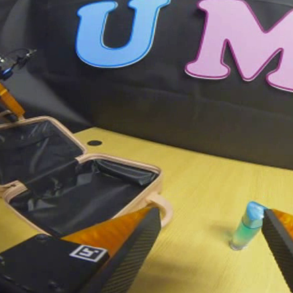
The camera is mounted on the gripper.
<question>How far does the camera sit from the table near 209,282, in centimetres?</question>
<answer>23.0 cm</answer>
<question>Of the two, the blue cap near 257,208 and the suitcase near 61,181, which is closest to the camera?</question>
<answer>The blue cap</answer>
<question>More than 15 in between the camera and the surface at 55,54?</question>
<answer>Yes</answer>
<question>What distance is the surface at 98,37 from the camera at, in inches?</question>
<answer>22.9 in</answer>
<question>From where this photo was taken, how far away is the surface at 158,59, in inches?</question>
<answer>21.0 in</answer>
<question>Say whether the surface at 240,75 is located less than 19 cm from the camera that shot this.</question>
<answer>No</answer>
